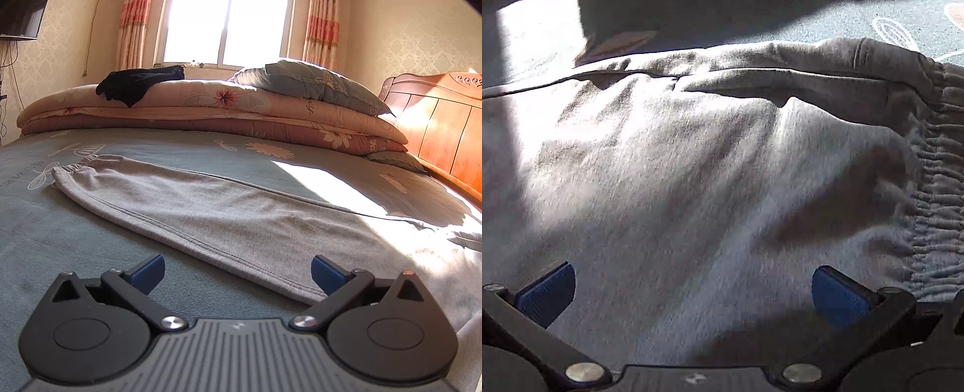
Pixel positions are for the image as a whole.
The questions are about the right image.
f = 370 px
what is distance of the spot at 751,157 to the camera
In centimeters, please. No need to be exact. 22 cm
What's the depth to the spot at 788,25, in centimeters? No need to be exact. 27 cm
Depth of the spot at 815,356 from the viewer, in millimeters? 68 mm
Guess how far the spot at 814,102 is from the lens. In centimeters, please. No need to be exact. 22 cm
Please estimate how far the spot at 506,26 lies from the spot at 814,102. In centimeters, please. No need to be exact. 43 cm
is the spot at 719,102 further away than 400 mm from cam nope
